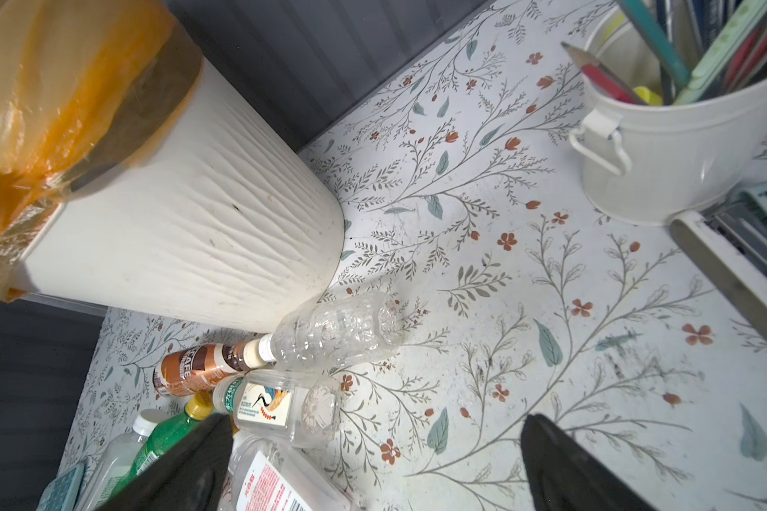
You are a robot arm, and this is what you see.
If someone said the camera shows the green bottle located at (180, 424) on the gripper's right, would you disagree or agree?

Disagree

If you push the green bottle located at (180, 424) sideways from its right side, as seen from the camera, does it move away from the gripper or toward the gripper?

Away from the gripper

Were the two exactly the same model, which would appear bigger in this gripper's view, the pen cup located at (666, 158) or the green bottle located at (180, 424)?

The pen cup

Hooking the pen cup located at (666, 158) and towing it rightward across the picture would take it which way, toward the centre or away from the centre?

Away from the centre

